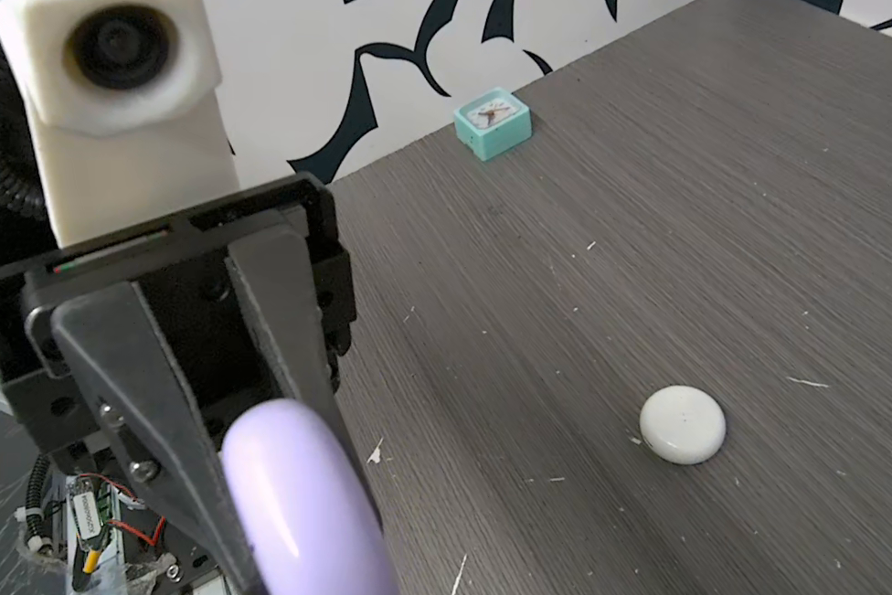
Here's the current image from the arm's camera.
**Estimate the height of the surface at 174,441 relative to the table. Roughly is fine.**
around 0.27 meters

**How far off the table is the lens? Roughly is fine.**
around 0.37 meters

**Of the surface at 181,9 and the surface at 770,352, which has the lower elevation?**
the surface at 770,352

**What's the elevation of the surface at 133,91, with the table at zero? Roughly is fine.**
around 0.32 meters

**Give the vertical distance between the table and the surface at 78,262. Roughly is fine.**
around 0.28 meters

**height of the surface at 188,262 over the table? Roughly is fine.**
around 0.28 meters

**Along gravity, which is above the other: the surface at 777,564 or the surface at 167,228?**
the surface at 167,228

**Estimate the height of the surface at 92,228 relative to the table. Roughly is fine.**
around 0.29 meters

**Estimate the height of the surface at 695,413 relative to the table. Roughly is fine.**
around 0.02 meters

